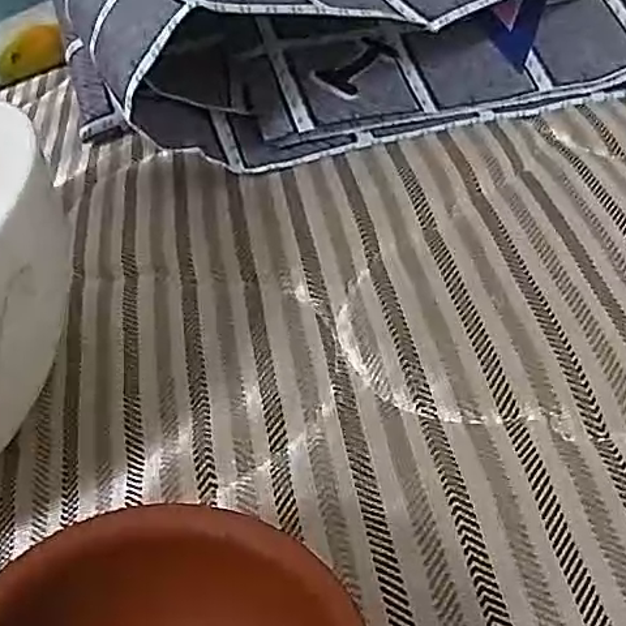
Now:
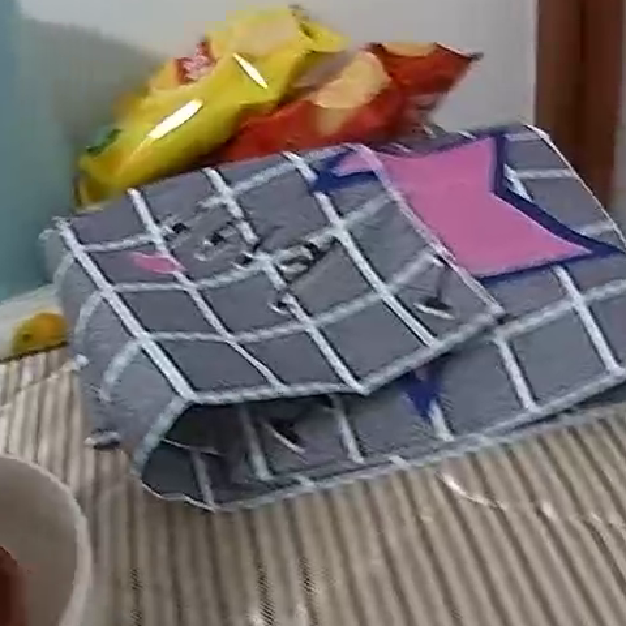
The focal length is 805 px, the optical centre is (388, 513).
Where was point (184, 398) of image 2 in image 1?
[191, 5]
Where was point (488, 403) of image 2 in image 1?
[597, 51]
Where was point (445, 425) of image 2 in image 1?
[545, 75]
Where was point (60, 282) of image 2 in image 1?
out of view
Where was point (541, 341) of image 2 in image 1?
out of view
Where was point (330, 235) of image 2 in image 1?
out of view
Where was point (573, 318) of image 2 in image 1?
out of view
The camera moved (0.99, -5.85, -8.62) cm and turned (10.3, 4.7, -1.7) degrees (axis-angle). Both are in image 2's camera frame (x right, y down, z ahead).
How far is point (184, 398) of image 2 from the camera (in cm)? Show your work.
In image 1: (191, 5)
Lens distortion: too large to triangulate
Estimated depth ≈ 27.3 cm
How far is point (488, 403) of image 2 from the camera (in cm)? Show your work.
In image 1: (597, 51)
Lens distortion: too large to triangulate
Estimated depth ≈ 34.0 cm
